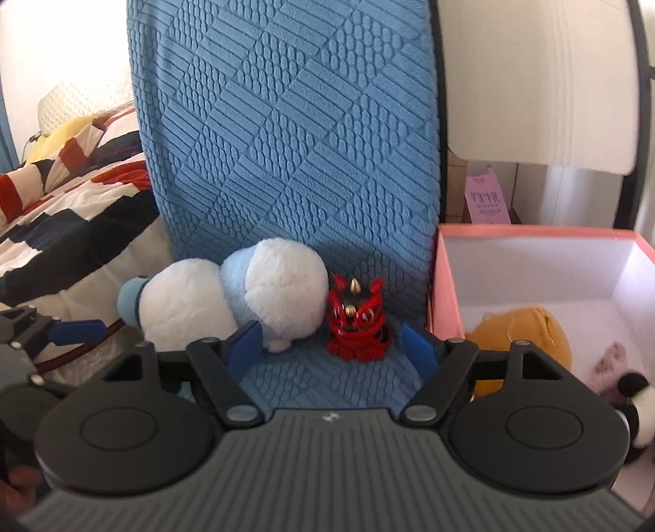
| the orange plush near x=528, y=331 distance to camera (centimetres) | 19.7 |
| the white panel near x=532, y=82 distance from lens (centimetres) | 22.6 |
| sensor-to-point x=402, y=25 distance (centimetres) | 18.5 |
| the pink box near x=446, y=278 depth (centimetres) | 23.3 |
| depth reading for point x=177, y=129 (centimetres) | 29.0 |
